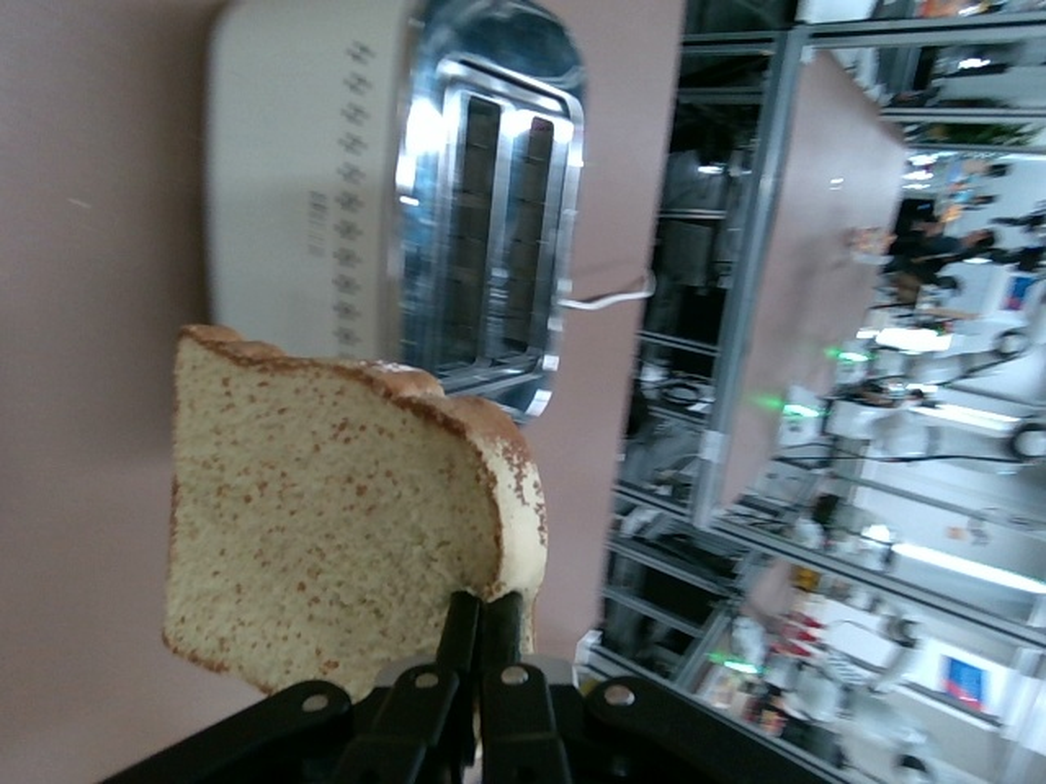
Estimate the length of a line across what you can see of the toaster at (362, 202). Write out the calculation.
Real size ≈ 22.1 cm
Edge pixels: (207, 196), (574, 212)
Apparent size = √((574 - 207)² + (212 - 196)²) = 367 px
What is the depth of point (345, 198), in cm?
30.2
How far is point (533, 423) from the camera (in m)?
0.775
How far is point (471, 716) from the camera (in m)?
0.128
